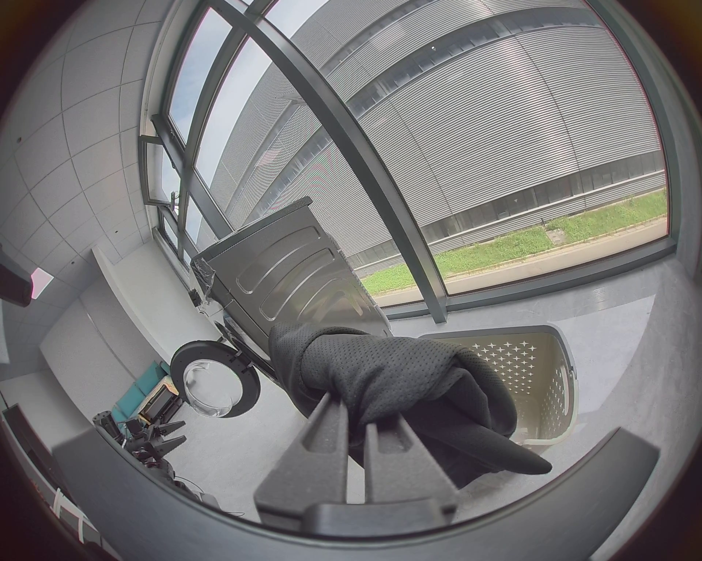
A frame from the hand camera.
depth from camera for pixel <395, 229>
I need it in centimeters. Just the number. 76.0
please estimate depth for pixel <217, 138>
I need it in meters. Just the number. 1.062
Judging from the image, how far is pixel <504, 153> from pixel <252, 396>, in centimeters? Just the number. 151.1
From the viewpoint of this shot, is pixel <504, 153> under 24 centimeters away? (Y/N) N
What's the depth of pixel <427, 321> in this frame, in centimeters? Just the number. 101.1
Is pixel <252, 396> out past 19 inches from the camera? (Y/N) Y
